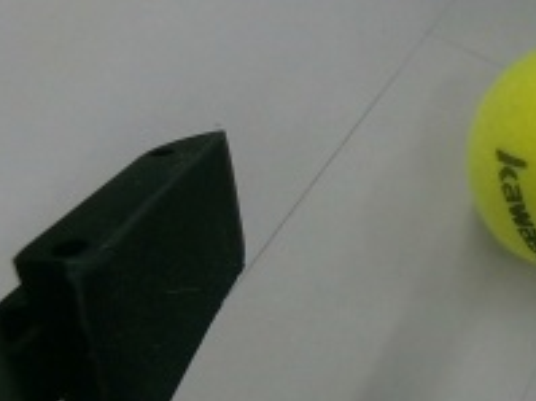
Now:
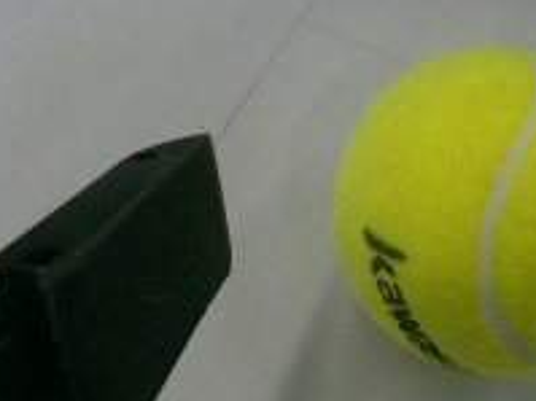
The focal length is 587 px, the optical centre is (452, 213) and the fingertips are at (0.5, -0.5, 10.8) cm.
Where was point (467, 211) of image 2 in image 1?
out of view
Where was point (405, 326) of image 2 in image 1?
[519, 220]
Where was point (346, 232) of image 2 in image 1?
[480, 156]
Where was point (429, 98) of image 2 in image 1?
out of view
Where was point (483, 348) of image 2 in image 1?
out of view
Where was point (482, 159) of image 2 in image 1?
out of view
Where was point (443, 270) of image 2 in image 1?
out of view
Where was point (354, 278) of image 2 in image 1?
[479, 195]
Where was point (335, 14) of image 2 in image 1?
[455, 31]
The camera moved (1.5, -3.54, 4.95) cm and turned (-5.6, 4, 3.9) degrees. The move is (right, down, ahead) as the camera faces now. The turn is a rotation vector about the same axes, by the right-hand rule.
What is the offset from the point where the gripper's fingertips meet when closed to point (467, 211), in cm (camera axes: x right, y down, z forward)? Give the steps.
Same point in image 1: out of view, so can't triangulate
Depth ≈ 9.4 cm
Right of the camera = (x - centre x) × depth / focal length = (467 - 452) × 9.4 / 587 = 0.2 cm
Down from the camera = (y - centre y) × depth / focal length = (211 - 213) × 9.4 / 587 = 0.0 cm
From the fingertips = (right, down, depth) - fingertips = (0.2, 0.0, 9.4) - (0.5, -0.5, 10.8) = (-0.3, 0.5, -1.4) cm
Is that point where the fingertips would close? yes
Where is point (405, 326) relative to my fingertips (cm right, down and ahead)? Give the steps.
Same point in image 1: (519, 220)
Lens distortion: small
With the camera's turn undone = (519, 220) rotated by (5.6, -4, -3.9) degrees = (476, 159)
Disparity in y = 159 - 326 = -167 px
Pixels from centre = 159 - 213 = -54 px
Depth = (focal length × move down - pixels from centre × move ahead) / disparity = (587 × (-3.54) - (-54) × 4.95) / (-167) = (-2077.98 - (-267.3)) / (-167) = -1810.68 / (-167) = 10.8 cm
Right of the camera = (x - centre x) × depth / focal length = (405 - 452) × 10.8 / 587 = -0.9 cm
Down from the camera = (y - centre y) × depth / focal length = (326 - 213) × 10.8 / 587 = 2.1 cm
From the fingertips = (right, down, depth) - fingertips = (-0.9, 2.1, 10.8) - (0.5, -0.5, 10.8) = (-1.4, 2.6, 0.0) cm
Is that point where the fingertips would close? no
